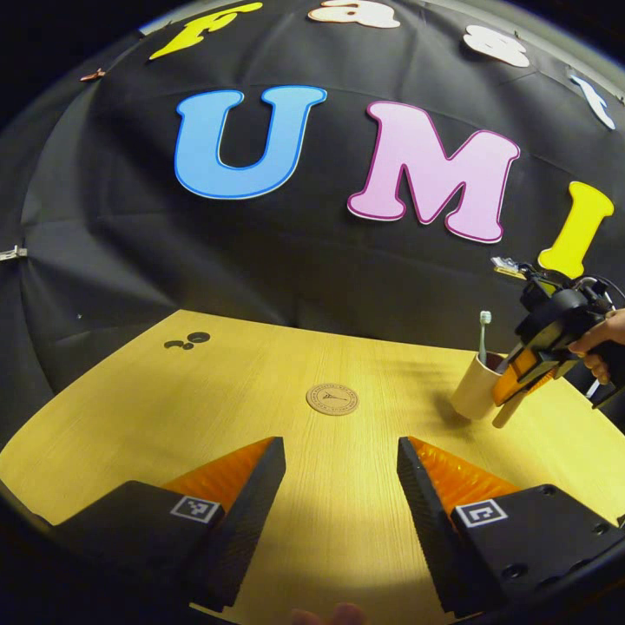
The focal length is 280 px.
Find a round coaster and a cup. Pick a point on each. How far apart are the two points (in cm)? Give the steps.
Round coaster: at (332, 399), depth ≈ 46.4 cm
Cup: at (476, 388), depth ≈ 37.1 cm
Gap in the image plane ≈ 22.3 cm
Depth gap = 46.4 - 37.1 = 9.3 cm
Distance = √(gap in the image plane² + depth gap²) = √(22.3² + 9.3²) = 24.2 cm
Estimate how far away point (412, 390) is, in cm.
52.5
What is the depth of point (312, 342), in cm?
66.0
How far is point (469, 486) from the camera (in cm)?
9.1
